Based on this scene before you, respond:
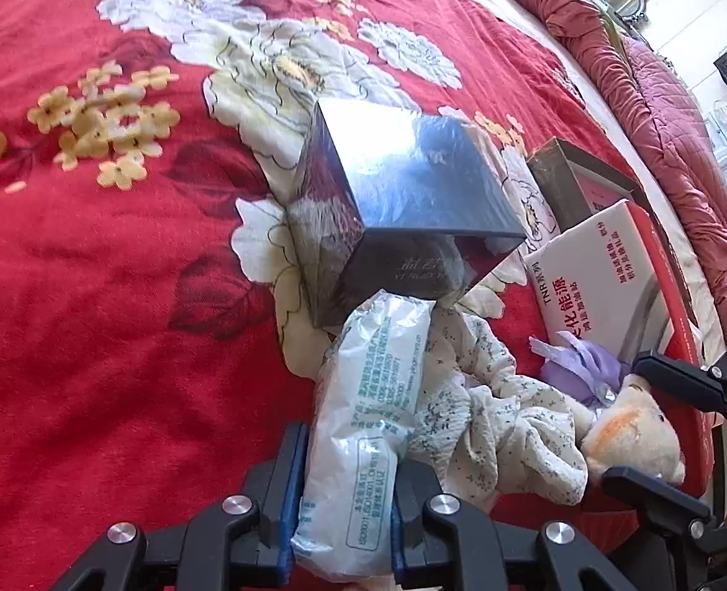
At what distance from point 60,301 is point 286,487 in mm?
112

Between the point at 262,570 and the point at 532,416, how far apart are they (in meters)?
0.108

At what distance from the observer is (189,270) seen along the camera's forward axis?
145 millimetres

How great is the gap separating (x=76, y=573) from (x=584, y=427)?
0.171 metres

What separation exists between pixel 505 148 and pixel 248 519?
317mm

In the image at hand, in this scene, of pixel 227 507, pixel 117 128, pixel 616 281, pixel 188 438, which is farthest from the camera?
pixel 616 281

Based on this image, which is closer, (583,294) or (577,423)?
(577,423)

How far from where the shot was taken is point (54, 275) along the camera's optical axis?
0.373 feet

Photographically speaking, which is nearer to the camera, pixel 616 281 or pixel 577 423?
pixel 577 423

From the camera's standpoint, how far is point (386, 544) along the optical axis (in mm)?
71

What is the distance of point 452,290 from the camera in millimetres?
173

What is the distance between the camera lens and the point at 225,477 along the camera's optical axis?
12.2 centimetres

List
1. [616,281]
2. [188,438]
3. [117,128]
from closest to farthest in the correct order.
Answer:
[188,438] → [117,128] → [616,281]

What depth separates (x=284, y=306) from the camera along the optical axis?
162 mm

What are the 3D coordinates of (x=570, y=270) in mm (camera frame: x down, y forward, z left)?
(-17, 207, -125)

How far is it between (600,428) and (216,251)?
0.176 metres

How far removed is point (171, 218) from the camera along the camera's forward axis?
15.0 cm

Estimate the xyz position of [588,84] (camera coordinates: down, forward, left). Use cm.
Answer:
(-50.8, 68.0, -52.8)

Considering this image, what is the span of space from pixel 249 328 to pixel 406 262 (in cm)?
6.8

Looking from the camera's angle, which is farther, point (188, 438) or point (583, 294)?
point (583, 294)

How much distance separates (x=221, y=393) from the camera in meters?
0.134

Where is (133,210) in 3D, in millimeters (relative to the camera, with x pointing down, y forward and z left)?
(-40, 142, 100)

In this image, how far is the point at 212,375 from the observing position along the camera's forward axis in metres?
0.136
